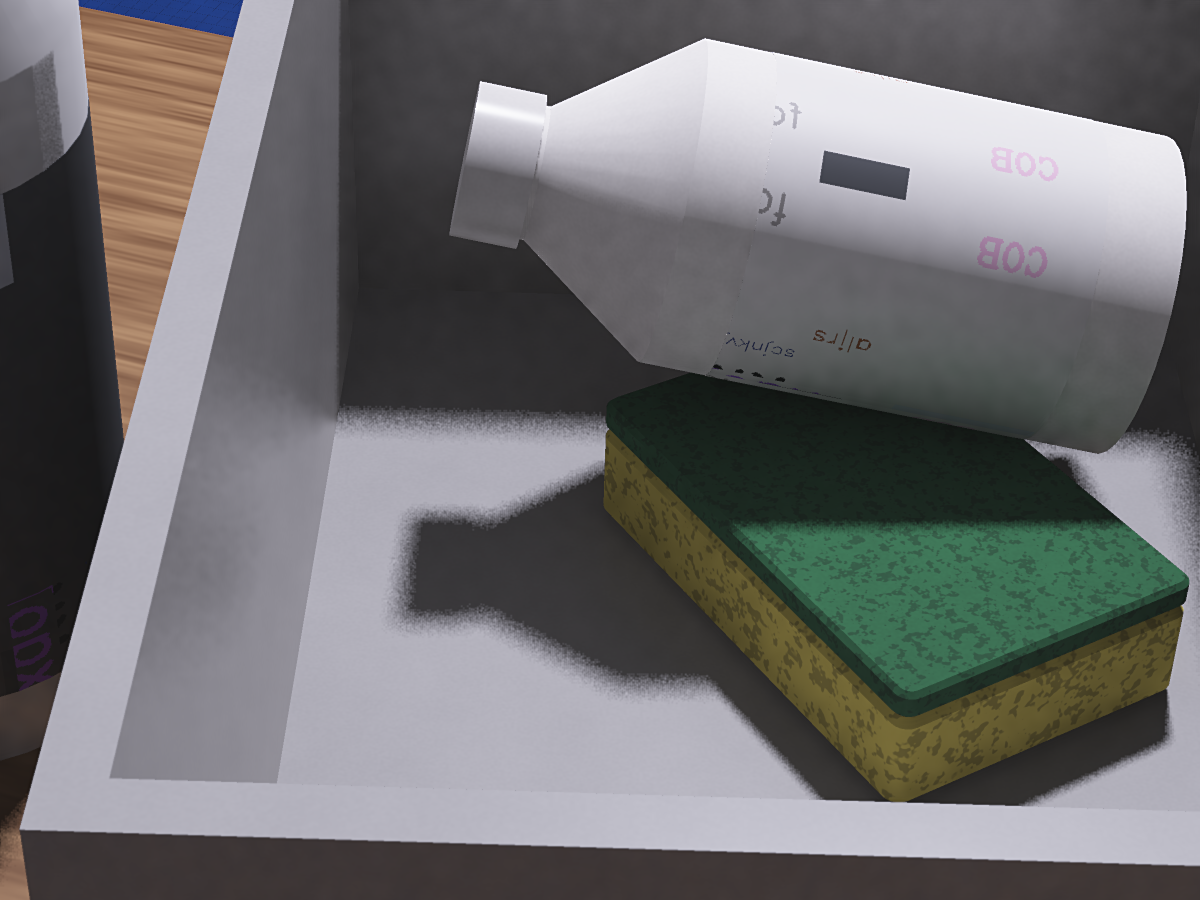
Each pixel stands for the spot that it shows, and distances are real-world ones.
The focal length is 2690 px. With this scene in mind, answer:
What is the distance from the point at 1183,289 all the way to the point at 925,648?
15.2 cm

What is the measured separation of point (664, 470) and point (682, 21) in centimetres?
10.9

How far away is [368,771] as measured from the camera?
485 mm

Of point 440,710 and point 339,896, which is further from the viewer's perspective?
point 440,710

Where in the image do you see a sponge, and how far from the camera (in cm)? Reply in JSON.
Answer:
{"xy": [894, 572], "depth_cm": 49.0}

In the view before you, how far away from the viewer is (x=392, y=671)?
0.506 metres

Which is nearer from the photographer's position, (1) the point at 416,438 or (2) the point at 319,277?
(2) the point at 319,277

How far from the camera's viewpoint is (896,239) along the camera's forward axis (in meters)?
0.490

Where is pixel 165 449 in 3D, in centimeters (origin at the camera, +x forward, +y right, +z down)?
(36.6, -5.9, 0.0)

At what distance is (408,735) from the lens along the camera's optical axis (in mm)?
493

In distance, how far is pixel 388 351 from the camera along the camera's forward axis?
591mm

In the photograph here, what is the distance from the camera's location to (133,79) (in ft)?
2.269

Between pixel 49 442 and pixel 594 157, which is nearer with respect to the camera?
pixel 49 442

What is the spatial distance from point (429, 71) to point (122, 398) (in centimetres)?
9.7

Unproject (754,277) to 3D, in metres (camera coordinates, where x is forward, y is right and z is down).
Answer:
(0.491, 0.028, -0.032)

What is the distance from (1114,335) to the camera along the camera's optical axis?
49.6 centimetres

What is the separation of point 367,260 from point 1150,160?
186 mm

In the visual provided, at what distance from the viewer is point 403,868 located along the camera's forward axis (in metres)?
0.310
